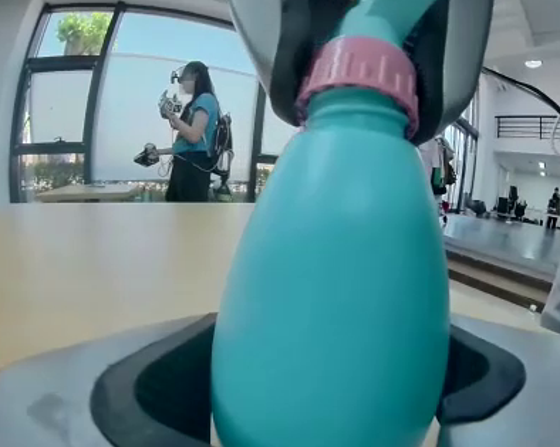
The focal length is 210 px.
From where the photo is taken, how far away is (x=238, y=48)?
2.041 m

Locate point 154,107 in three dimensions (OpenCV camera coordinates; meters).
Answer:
(-1.317, -1.153, 1.913)

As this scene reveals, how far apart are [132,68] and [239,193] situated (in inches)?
69.84

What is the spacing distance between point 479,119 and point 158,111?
8190mm

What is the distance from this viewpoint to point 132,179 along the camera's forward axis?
2.007m

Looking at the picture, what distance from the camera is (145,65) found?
69.06 inches

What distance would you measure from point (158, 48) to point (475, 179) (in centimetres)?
806.9

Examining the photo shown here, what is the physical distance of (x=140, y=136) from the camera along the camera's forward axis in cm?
193.4

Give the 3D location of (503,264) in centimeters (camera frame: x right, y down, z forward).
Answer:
(244.0, 51.2, 160.9)

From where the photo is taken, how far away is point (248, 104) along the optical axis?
2267 millimetres

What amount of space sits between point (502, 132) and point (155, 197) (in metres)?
9.457

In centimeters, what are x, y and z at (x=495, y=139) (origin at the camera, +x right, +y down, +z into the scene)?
(724.8, -283.6, 480.9)

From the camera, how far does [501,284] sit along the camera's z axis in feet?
4.889

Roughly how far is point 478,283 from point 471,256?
0.407 m

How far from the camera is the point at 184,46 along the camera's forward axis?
1.833 meters

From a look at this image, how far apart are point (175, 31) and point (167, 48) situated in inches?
8.94

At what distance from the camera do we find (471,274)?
1809 mm

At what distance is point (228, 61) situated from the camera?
2.050 meters
